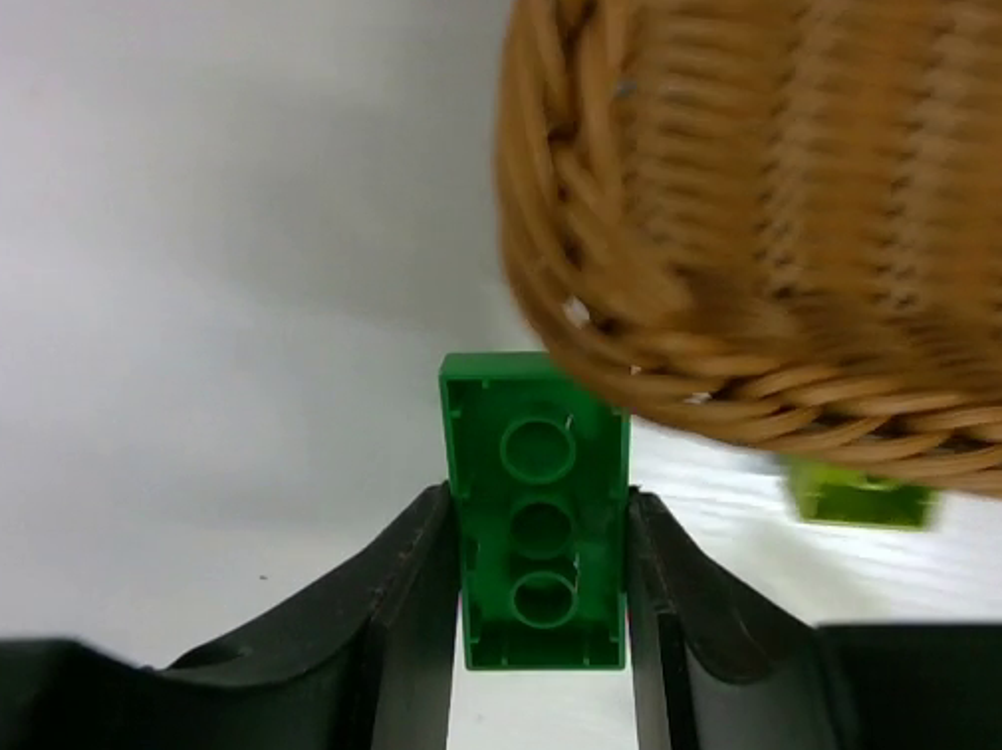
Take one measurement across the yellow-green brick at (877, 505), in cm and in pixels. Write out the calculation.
Real size ≈ 3.5 cm
Edge pixels: (787, 487), (933, 517)
Size in the image = sqrt((933 - 787)^2 + (517 - 487)^2) = 149 px
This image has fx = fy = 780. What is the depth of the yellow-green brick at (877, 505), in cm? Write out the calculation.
Depth = focal length * real size / size in the image = 780 * 3.5 / 149 = 18.3 cm
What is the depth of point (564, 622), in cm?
14.0
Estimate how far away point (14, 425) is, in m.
0.202
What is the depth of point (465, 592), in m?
0.140
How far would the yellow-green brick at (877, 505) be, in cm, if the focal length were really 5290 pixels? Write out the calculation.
Depth = focal length * real size / size in the image = 5290 * 3.5 / 149 = 124.3 cm
